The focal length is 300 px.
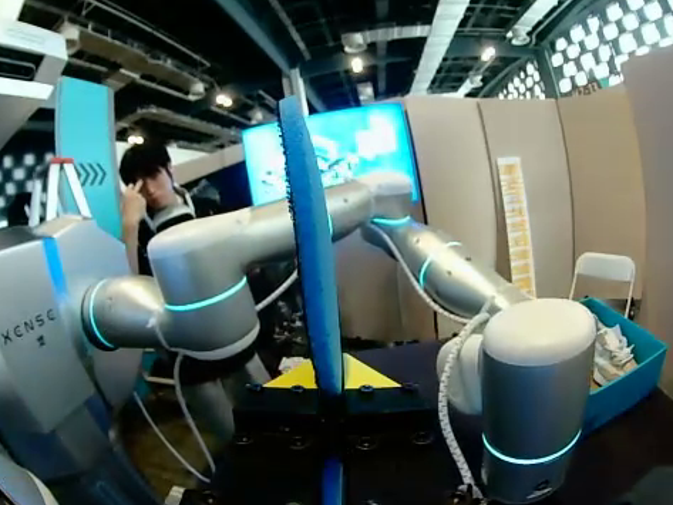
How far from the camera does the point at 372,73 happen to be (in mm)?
5669

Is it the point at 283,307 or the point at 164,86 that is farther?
the point at 164,86

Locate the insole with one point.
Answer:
[316,253]

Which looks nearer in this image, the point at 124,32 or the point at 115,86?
the point at 124,32

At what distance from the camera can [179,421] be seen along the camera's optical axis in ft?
5.617

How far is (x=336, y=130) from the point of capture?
5.704 ft

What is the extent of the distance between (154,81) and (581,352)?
5.938m

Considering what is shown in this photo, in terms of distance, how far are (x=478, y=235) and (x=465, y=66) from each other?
5.327 meters

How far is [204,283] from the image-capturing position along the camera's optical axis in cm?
33.8

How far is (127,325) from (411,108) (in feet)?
6.406

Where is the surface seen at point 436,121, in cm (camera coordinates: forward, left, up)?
(184.2, -68.7, 89.6)

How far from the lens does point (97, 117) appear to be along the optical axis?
1.731 metres

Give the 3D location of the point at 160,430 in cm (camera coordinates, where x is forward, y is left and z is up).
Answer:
(159.2, 125.4, -128.3)

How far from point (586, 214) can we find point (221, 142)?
6.600 m

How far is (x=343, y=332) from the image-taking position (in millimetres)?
2524

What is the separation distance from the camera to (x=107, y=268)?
16.77 inches

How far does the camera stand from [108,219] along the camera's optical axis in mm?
1924

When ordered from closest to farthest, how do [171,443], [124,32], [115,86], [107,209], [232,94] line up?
[171,443], [107,209], [124,32], [115,86], [232,94]
